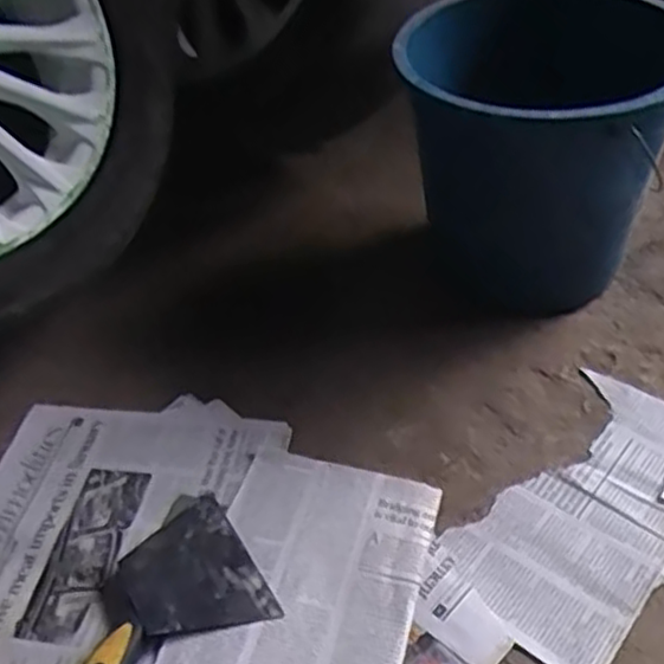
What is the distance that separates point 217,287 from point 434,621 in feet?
1.816

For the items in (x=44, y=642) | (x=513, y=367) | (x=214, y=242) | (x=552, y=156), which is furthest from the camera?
(x=214, y=242)

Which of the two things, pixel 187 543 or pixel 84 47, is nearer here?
pixel 187 543

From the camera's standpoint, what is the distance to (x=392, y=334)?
0.904 m

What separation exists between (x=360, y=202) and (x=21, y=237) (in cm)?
48.8

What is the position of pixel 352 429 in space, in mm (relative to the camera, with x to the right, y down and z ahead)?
(20, 97, 795)

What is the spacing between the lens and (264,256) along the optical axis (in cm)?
106.7

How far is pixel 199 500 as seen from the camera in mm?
737

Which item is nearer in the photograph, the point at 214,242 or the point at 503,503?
the point at 503,503

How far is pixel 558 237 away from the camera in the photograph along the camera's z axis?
82.6 centimetres

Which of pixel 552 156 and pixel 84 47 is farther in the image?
pixel 84 47

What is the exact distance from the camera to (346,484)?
0.724 meters

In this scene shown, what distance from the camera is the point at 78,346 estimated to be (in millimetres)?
950

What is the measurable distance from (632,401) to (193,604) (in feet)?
1.503

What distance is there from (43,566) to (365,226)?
2.114 ft

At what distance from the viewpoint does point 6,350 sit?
0.863 m

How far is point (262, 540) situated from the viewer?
70.4 cm

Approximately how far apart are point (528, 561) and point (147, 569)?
0.320 m

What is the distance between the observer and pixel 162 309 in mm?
1006

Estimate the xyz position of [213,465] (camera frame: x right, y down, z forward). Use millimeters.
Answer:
(-112, 127, 760)

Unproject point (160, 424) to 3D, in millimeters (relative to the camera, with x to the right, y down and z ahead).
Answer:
(-174, 94, 817)

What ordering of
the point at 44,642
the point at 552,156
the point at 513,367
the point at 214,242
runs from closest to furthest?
the point at 44,642
the point at 552,156
the point at 513,367
the point at 214,242

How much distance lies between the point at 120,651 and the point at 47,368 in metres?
0.422
